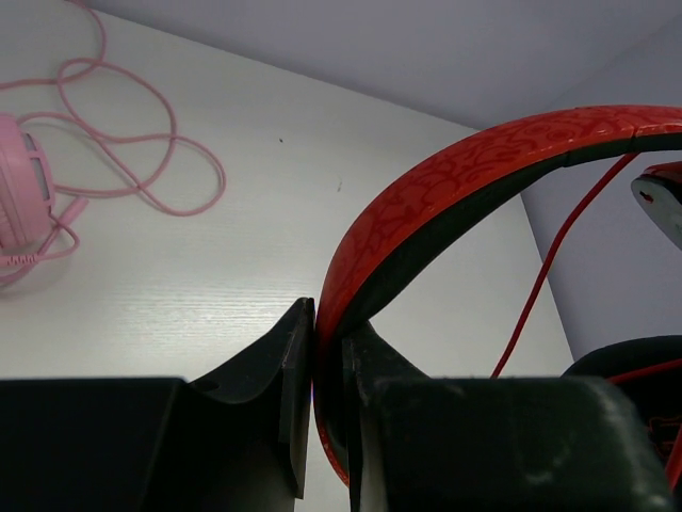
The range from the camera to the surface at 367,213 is eleven centimetres.
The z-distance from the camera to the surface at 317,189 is fifty-six centimetres.
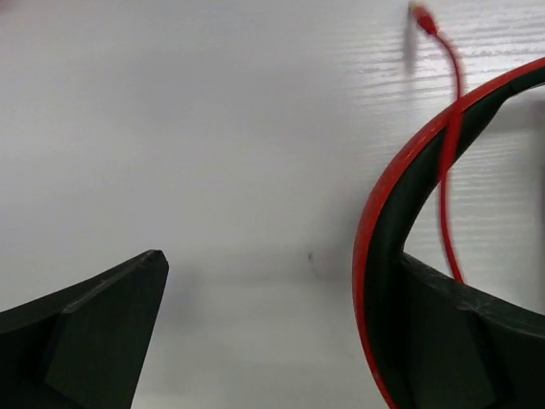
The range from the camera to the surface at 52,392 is eight centimetres.
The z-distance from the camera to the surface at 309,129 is nineteen centimetres.
